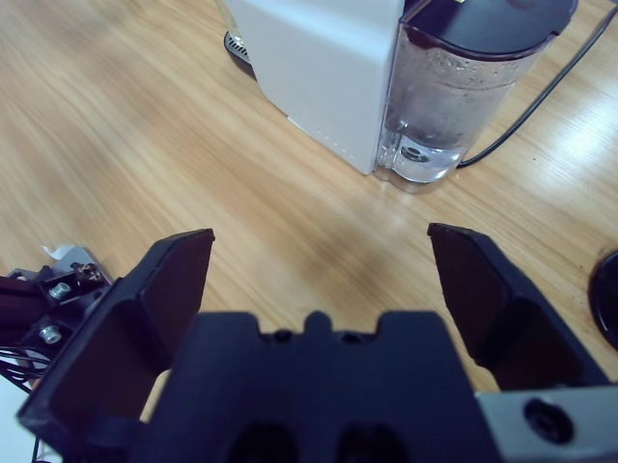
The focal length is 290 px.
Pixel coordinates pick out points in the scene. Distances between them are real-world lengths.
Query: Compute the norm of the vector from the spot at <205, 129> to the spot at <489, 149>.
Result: 330 mm.
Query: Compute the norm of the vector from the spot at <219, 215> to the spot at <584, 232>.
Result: 376 mm.
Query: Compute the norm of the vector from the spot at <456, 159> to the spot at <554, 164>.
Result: 139 mm.
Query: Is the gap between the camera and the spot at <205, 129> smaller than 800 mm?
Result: Yes.
